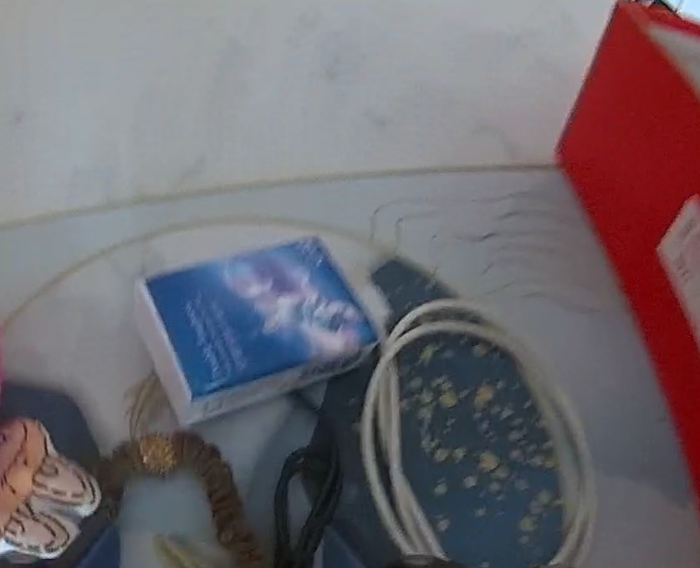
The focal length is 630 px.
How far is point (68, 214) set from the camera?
0.883 feet

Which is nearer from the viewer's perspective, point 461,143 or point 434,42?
point 461,143

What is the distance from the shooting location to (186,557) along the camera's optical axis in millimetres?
185

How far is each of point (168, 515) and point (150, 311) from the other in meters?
0.070

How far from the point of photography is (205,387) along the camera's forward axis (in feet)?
0.614

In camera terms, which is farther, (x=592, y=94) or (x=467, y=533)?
(x=592, y=94)

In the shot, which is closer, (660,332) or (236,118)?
(660,332)

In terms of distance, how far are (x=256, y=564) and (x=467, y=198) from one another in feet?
0.654

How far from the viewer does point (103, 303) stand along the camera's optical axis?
0.242 metres

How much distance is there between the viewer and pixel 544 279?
0.920 feet

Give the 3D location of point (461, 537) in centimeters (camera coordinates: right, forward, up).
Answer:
(4.1, 20.2, -8.6)

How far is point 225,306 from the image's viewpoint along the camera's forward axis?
206mm

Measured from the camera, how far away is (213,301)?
206 millimetres

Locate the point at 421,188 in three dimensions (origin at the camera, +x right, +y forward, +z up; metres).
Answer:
(0.036, 0.304, 0.047)

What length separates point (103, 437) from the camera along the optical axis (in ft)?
0.678

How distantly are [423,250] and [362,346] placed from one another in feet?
0.256

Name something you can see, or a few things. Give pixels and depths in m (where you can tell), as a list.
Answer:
- coiled white cable (483,436)
- black USB cable (299,528)
- small blue-and-white carton (258,327): 0.205 m
- orange striped soft toy (23,494): 0.163 m

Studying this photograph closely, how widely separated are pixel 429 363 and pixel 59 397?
0.144 meters
